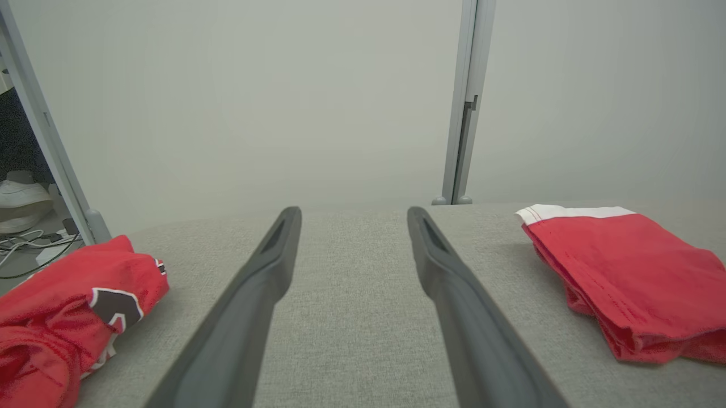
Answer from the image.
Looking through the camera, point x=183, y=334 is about 23.5 cm away.
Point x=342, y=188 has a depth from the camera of 72.8 cm.
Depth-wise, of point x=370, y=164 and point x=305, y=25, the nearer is point x=305, y=25.
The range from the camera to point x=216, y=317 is 6.4 cm.
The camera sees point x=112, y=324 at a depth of 19.5 cm.
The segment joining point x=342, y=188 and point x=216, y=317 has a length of 66.6 cm.
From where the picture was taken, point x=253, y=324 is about 6.6 cm away.
